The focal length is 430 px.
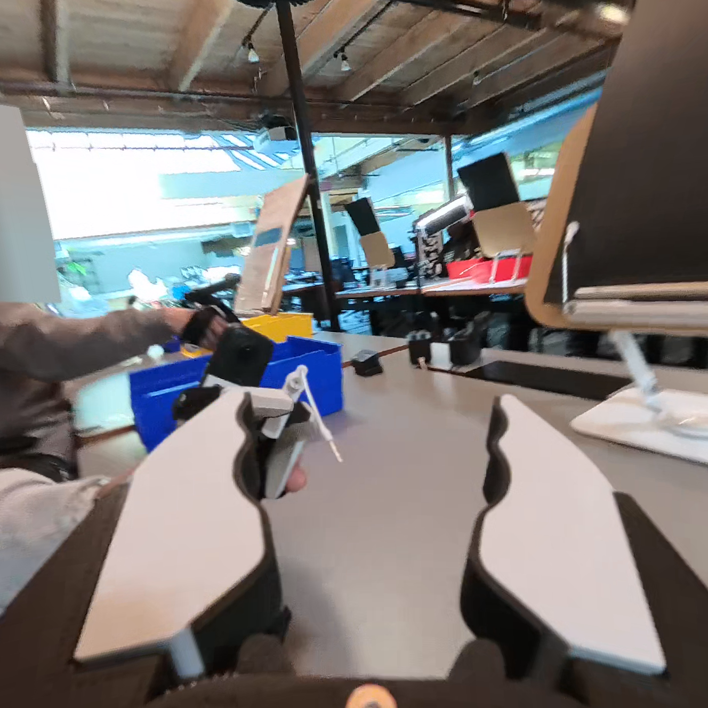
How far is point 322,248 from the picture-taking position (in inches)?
72.18

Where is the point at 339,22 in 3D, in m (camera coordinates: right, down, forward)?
(-0.116, -3.223, 4.849)

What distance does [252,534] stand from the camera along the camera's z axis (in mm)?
75

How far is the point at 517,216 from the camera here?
2.066m

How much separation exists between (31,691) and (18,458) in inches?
41.82

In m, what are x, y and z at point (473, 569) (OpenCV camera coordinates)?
(0.021, 0.037, 0.067)

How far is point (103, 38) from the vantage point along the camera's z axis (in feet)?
16.204

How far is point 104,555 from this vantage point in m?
0.071

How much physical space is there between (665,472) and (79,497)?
503 mm

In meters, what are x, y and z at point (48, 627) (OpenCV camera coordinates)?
(-0.044, 0.040, 0.059)

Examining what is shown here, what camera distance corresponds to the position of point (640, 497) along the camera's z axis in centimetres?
33.3

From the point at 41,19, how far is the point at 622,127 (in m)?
5.770

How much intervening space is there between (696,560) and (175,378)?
706 mm

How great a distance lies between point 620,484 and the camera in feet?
1.159

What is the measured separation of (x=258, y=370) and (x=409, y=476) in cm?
18.6

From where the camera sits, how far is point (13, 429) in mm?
940

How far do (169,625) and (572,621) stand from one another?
0.060 meters

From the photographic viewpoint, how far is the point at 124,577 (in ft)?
0.220
